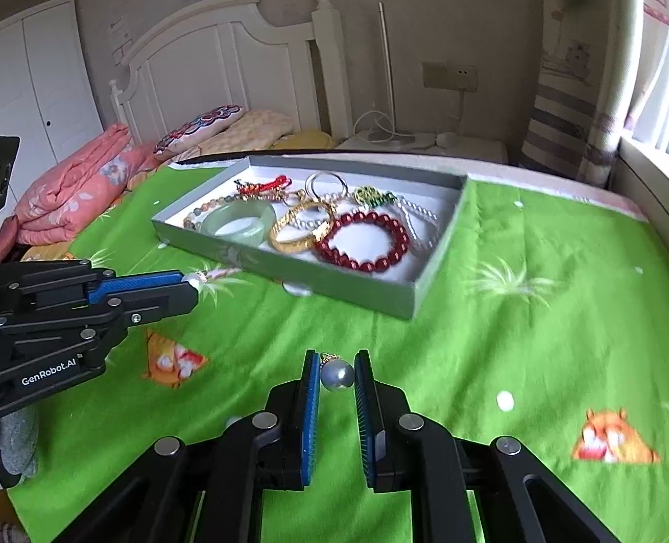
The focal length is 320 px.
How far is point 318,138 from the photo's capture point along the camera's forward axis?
102.1 cm

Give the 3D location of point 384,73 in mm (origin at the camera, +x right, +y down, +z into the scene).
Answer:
(165, -663, 893)

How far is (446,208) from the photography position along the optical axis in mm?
285

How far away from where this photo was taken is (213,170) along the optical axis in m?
0.49

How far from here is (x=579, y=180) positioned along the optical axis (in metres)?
0.40

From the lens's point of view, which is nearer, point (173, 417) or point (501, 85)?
point (173, 417)

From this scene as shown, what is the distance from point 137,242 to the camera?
33.9cm

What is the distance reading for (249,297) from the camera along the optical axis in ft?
0.76

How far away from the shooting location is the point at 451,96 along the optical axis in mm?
851

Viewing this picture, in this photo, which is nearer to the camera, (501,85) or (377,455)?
(377,455)

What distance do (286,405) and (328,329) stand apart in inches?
4.34

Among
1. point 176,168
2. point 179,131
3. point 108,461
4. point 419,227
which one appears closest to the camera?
point 108,461

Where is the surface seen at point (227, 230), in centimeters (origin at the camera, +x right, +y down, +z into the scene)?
(-11.0, -4.3, 30.9)

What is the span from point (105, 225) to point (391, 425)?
52.4 centimetres

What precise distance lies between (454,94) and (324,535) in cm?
108.1

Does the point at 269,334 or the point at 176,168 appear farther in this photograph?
the point at 176,168

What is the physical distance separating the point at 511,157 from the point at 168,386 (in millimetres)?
1009

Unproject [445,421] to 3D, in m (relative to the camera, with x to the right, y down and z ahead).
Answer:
(0.055, 0.074, 0.137)

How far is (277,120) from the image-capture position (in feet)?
3.50

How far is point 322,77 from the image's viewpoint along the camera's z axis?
959mm

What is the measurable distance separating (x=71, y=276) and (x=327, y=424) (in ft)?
0.54

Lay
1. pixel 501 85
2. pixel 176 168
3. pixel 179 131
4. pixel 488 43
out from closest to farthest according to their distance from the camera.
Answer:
pixel 176 168 < pixel 488 43 < pixel 501 85 < pixel 179 131

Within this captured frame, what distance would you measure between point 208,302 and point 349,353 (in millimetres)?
123
